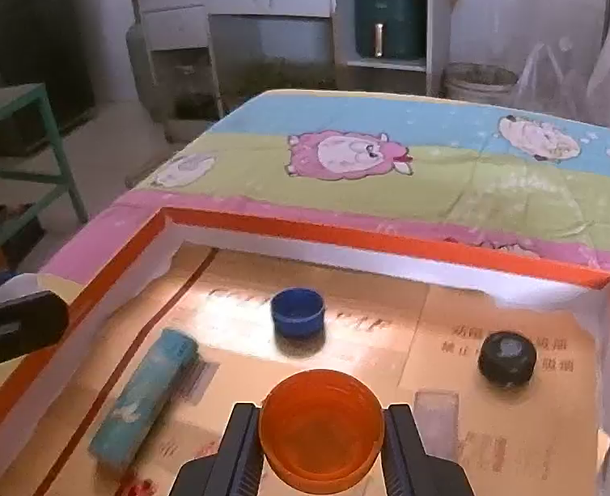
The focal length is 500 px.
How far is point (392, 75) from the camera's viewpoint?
5.551 ft

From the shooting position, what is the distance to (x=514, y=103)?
1.145 metres

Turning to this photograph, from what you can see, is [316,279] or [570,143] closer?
[316,279]

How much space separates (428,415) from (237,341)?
0.388 ft

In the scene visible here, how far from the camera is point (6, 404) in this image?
222 mm

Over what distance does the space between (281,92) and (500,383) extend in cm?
50.5

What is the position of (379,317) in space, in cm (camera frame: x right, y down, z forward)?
(4.2, 3.9, 27.9)

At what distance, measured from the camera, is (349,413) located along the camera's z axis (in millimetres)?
112

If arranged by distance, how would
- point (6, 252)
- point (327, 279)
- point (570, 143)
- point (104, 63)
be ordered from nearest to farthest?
point (327, 279)
point (570, 143)
point (6, 252)
point (104, 63)

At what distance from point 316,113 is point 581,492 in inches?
18.50

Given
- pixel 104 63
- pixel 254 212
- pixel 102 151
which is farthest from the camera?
pixel 104 63

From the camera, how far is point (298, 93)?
621mm

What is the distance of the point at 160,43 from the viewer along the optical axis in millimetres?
1875

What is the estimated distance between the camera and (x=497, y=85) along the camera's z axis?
1603 mm

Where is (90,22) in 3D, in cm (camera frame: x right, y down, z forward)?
(-125.3, -133.3, 251.7)

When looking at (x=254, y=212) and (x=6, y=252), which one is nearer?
(x=254, y=212)

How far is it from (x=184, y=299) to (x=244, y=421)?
211 mm

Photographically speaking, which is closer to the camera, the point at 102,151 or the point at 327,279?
the point at 327,279

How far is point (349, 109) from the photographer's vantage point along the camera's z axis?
554 millimetres

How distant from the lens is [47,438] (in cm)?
22.9

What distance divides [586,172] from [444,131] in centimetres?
14.8

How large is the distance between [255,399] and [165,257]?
0.146 metres

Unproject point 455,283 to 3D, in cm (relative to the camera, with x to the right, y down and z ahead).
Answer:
(8.9, 2.0, 28.7)
